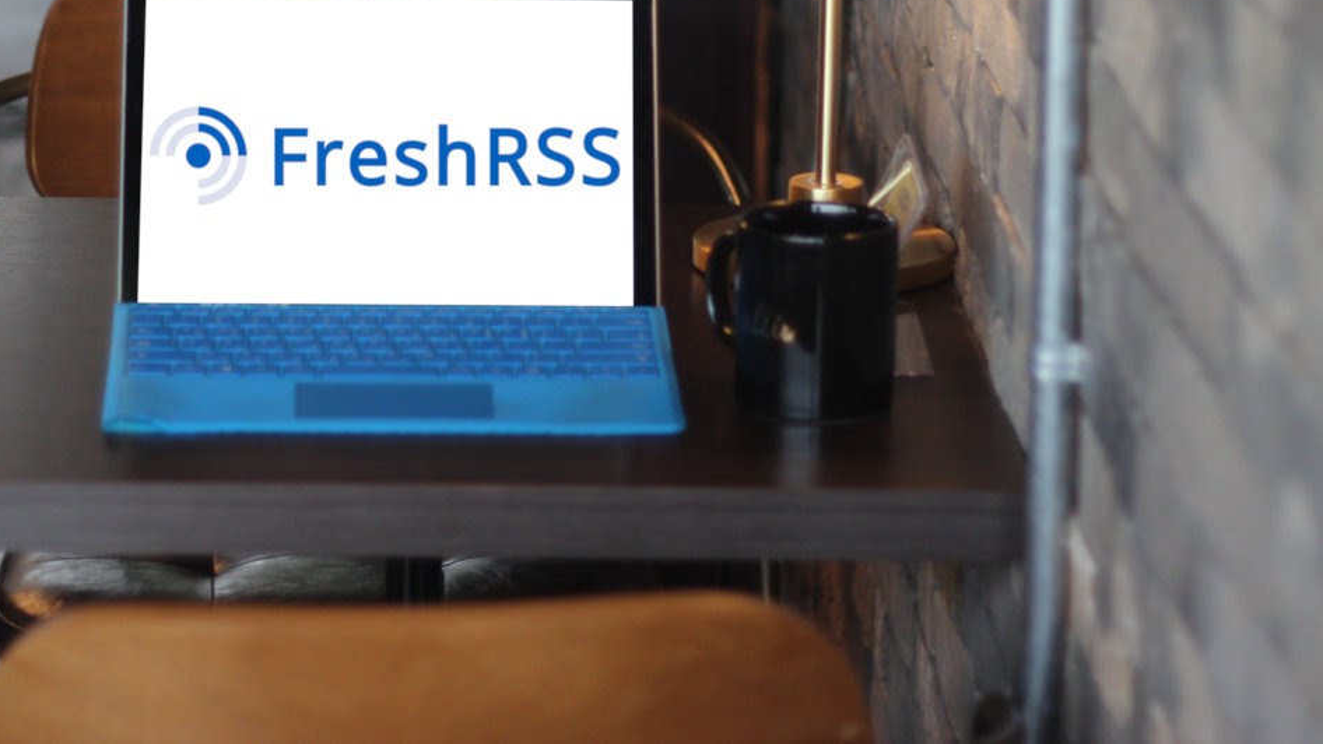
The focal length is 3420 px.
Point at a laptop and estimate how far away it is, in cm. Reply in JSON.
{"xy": [388, 211], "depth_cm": 188.6}
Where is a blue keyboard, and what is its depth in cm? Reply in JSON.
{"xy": [389, 343], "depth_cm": 180.5}
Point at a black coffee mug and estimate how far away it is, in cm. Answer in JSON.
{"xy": [809, 308], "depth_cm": 171.9}
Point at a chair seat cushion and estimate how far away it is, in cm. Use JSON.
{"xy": [274, 581], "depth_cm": 213.7}
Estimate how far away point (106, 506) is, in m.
1.667
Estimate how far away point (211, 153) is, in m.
1.889
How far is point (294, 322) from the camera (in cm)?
182.7
